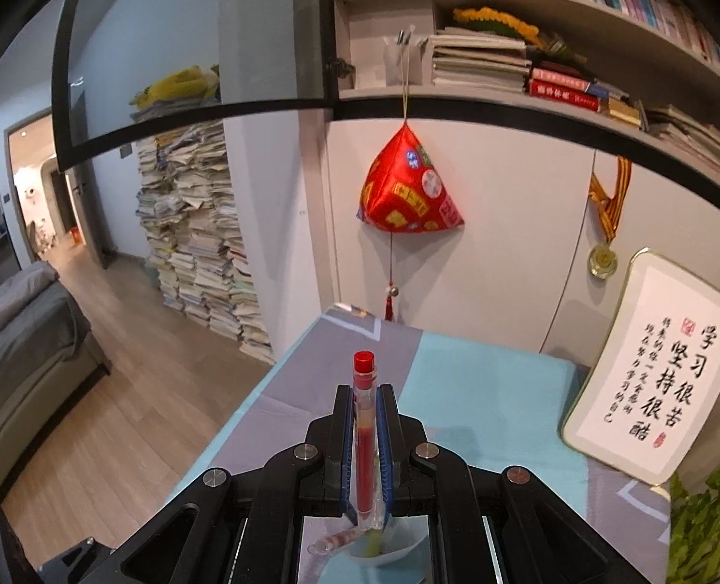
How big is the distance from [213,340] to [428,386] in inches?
45.14

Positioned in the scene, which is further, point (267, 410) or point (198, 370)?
point (198, 370)

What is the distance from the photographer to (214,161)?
29.58 inches

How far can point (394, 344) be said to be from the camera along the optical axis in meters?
0.426

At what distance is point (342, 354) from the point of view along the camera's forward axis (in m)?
0.414

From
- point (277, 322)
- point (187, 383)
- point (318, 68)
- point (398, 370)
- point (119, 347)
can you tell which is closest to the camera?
point (398, 370)

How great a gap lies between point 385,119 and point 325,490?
57.8cm

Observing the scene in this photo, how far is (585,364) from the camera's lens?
0.535 metres

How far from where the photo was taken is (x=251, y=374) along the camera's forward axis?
106.1cm

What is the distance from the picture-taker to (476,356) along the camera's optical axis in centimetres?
39.4

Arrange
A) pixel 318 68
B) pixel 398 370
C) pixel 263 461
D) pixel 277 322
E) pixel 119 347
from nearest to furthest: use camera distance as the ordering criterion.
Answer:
pixel 263 461 < pixel 398 370 < pixel 318 68 < pixel 277 322 < pixel 119 347

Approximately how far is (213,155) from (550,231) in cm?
84.7

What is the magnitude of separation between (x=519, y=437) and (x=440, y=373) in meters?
0.137

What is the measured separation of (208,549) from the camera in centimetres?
3.9

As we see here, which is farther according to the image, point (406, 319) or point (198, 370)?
point (198, 370)

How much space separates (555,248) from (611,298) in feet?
0.562

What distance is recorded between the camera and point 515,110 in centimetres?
39.9

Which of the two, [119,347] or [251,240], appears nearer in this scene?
[251,240]

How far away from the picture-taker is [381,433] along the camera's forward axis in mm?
87

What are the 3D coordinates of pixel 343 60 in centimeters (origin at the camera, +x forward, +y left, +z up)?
(49.6, 3.6, 50.1)

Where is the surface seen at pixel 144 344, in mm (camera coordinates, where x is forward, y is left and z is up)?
(1205, 1096, -243)

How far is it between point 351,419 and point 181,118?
396mm

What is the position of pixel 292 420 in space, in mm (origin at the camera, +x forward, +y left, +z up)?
(320, 80, -149)
